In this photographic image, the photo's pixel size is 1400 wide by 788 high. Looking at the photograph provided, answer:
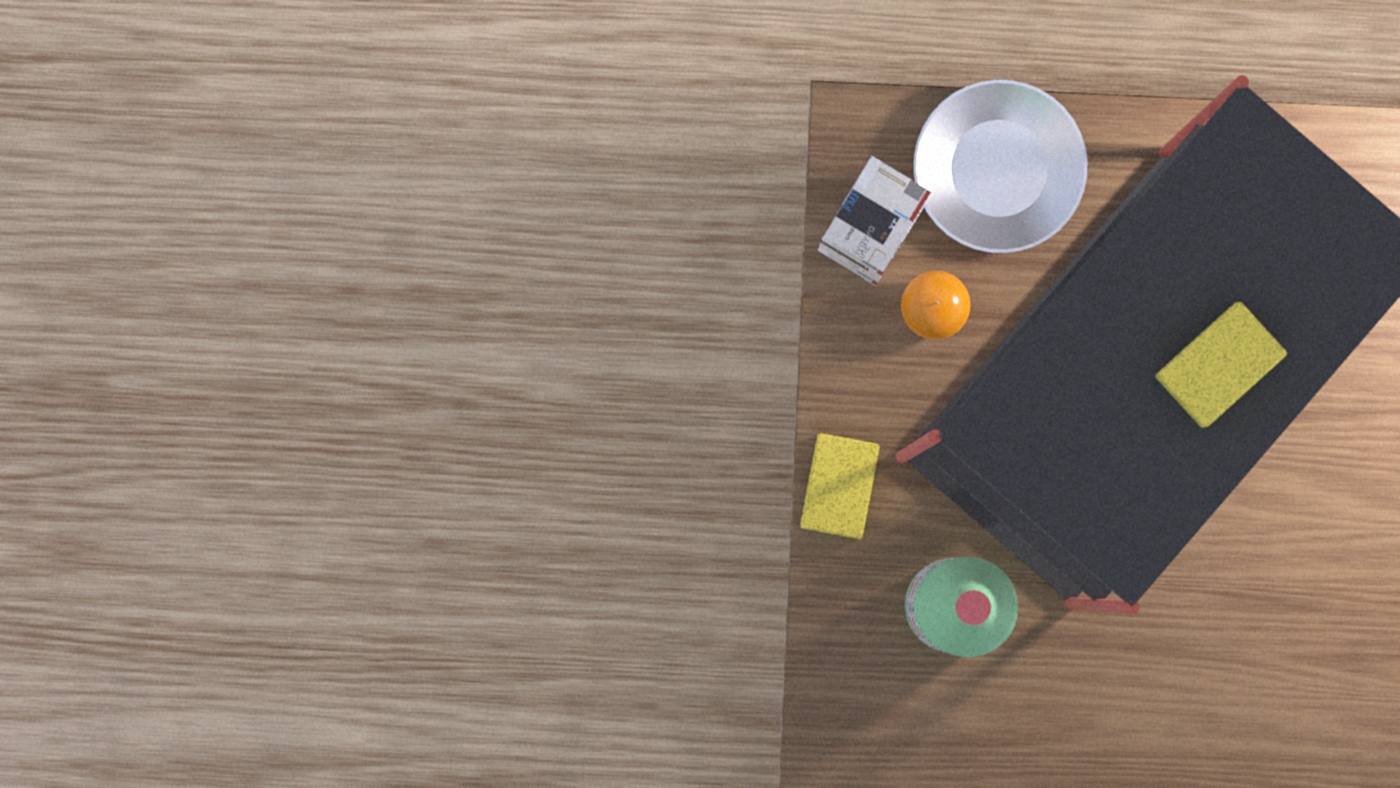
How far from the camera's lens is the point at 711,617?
14.843 feet

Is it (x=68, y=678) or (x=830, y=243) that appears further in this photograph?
(x=68, y=678)

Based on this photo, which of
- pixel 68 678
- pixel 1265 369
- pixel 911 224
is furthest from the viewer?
pixel 68 678

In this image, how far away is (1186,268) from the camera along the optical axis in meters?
3.336

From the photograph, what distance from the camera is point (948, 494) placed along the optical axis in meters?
3.872

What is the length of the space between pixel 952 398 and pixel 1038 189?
0.213 m

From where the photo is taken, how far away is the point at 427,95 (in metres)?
4.550

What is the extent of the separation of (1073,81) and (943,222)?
72.3cm

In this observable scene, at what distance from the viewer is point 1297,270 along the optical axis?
3336 mm

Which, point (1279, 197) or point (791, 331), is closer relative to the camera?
point (1279, 197)

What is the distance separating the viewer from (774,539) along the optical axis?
4.528 metres

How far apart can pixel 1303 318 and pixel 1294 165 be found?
124 millimetres

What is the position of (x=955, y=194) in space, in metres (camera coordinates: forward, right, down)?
(3.893, 0.240, -0.187)

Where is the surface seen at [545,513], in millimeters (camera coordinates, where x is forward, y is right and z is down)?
(4529, -169, 130)

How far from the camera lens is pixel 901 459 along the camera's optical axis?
3815 millimetres

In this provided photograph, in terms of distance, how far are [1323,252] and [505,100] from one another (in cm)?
142.3

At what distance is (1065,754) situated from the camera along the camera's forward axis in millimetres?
3874
